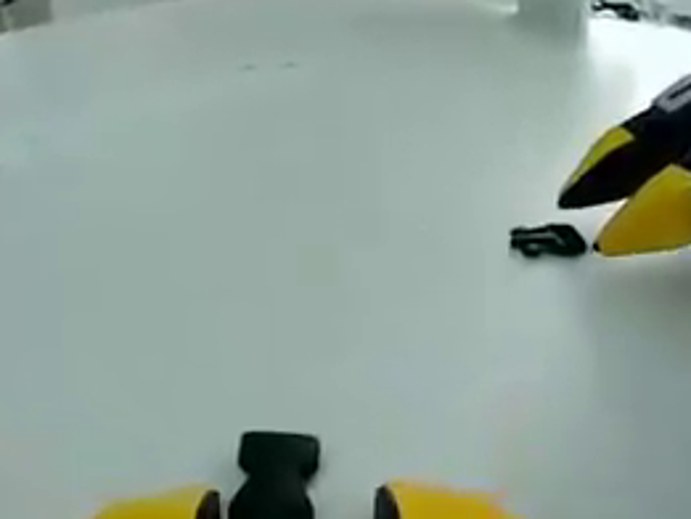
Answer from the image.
How far back from the lens is the spot at (663,59)? [inches] Answer in JSON.
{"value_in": 27.0}

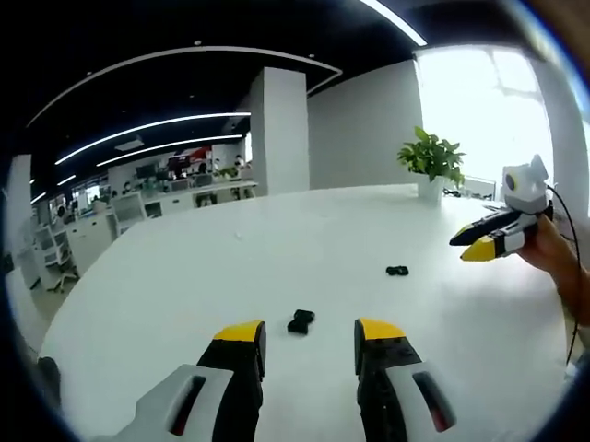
How far back from the lens is the spot at (237,271)? [inches] Answer in JSON.
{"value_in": 11.1}

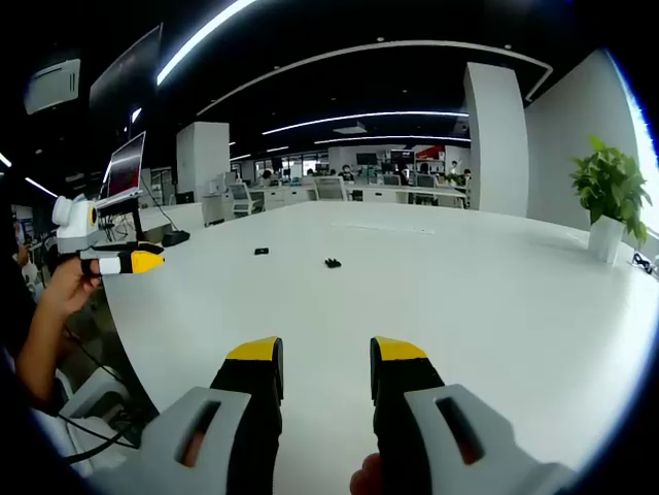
How far back from the lens is the spot at (269,236)? [inches] Answer in JSON.
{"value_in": 21.9}

